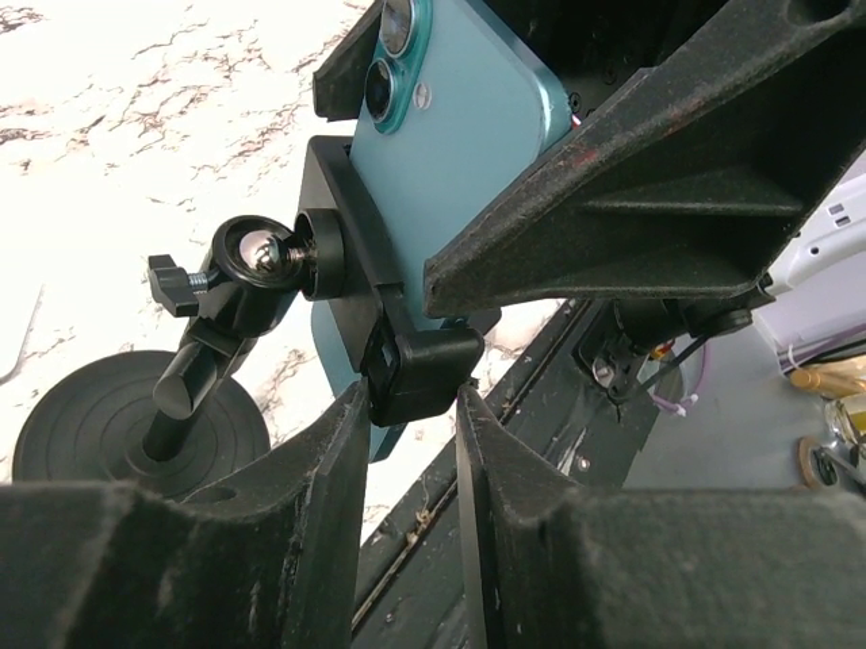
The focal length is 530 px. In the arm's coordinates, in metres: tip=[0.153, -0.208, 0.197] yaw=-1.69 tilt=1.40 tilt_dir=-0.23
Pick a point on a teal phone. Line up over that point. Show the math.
Teal phone: at (453, 129)
Spot straight below the gripper: (414, 397)
Offset right in the image ≈ -0.025 m, after correcting for the viewing angle (in raw pixels, the point is right of the landing spot)
Offset up in the image ≈ 0.038 m
Image right, in the arm's axes = (cos(yaw), sin(yaw)) = (cos(-1.69), sin(-1.69)) = (-0.119, -0.993)
Image up, in the arm's axes = (-sin(yaw), cos(yaw)) = (0.993, -0.119)
Move = offset right · image right + offset up · image up = -0.025 · (-0.119, -0.993) + 0.038 · (0.993, -0.119) = (0.041, 0.020) m
Goal = tip + move = (0.153, -0.208) + (0.041, 0.020) = (0.194, -0.188) m
Length of the move = √(0.041² + 0.020²) = 0.046 m
Lined up before the move (within 0.02 m)? 0.046 ≥ 0.02, so no
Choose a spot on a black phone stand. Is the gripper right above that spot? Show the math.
Black phone stand: at (345, 237)
Spot straight below the gripper: (414, 397)
Offset right in the image ≈ -0.030 m
Offset up in the image ≈ 0.037 m
Image right, in the arm's axes = (cos(yaw), sin(yaw)) = (cos(-1.69), sin(-1.69)) = (-0.119, -0.993)
Image up, in the arm's axes = (-sin(yaw), cos(yaw)) = (0.993, -0.119)
Move = offset right · image right + offset up · image up = -0.030 · (-0.119, -0.993) + 0.037 · (0.993, -0.119) = (0.040, 0.025) m
Goal = tip + move = (0.153, -0.208) + (0.040, 0.025) = (0.193, -0.183) m
Length of the move = √(0.040² + 0.025²) = 0.047 m
Lined up (within 0.02 m)? 0.047 ≥ 0.02, so no
